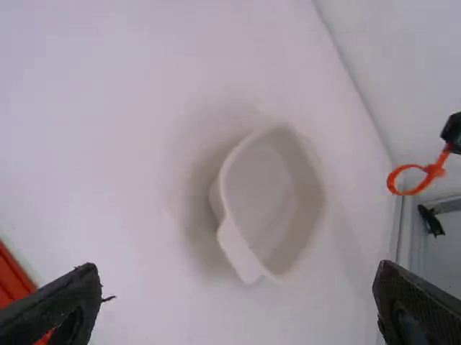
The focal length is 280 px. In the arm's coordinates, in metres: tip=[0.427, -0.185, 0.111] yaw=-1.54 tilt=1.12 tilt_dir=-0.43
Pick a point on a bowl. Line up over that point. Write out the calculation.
Bowl: pixel (270, 208)
Spot straight below the gripper: (96, 298)
Gap right in the picture ≈ 0.185 m
Gap up in the picture ≈ 0.110 m
Picture right, in the arm's axes = (cos(yaw), sin(yaw)) = (cos(-1.54), sin(-1.54)) = (0.031, -1.000)
Picture up, in the arm's axes = (-sin(yaw), cos(yaw)) = (1.000, 0.031)
Move = gap right × picture right + gap up × picture up = 0.185 × (0.031, -1.000) + 0.110 × (1.000, 0.031) = (0.116, -0.182) m
New position = tip + move = (0.427, -0.185) + (0.116, -0.182) = (0.543, -0.367) m
Distance to move = √(0.116² + (-0.182)²) = 0.216 m
Already lined up (within 0.02 m)? 0.216 ≥ 0.02, so no
